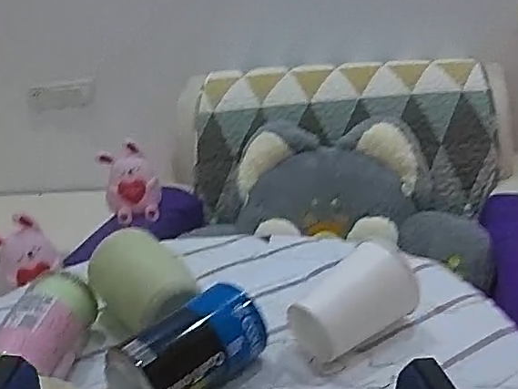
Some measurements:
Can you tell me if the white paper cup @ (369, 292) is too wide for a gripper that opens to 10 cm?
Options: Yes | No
No
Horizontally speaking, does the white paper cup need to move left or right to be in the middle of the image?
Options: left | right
left
